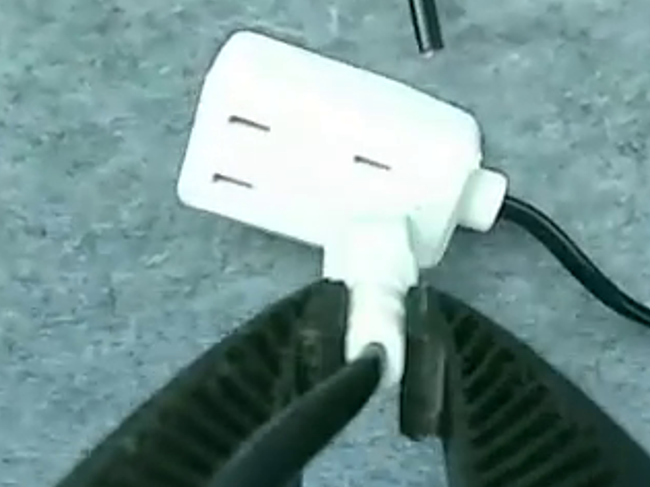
1. Please verify whether the lens is less than 10 centimeters from the white plug stem seen at x=374, y=279. (Y/N)
N
2. distance camera the point at x=403, y=481
A rough figure will do.
22 centimeters
3. Between the white outlet block seen at x=327, y=155 and the point at x=343, y=485, which is nearer the lens?
the white outlet block seen at x=327, y=155
